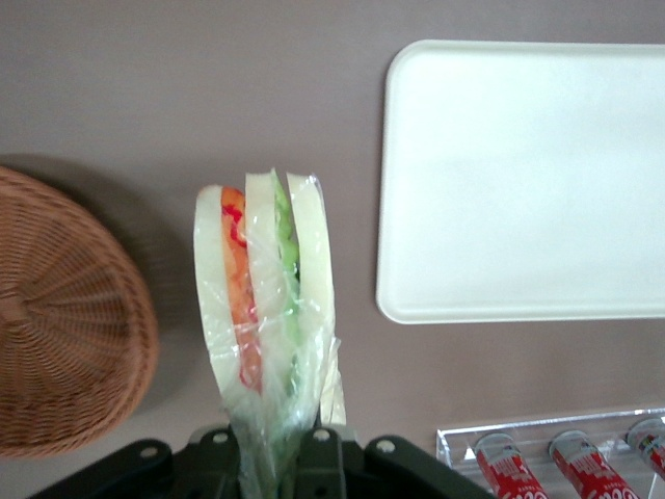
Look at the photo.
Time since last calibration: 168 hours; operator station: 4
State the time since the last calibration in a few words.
168 hours
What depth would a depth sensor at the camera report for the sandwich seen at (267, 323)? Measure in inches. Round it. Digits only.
5
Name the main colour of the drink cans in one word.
Red
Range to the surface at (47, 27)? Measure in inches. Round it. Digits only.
13
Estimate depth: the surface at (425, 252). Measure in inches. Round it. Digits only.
16
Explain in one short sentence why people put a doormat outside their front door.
A doormat lets people wipe dirt and water off their shoes before going inside.
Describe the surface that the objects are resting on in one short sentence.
The objects are on a plain, smooth greyish-brown surface.
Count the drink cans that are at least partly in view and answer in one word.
Three
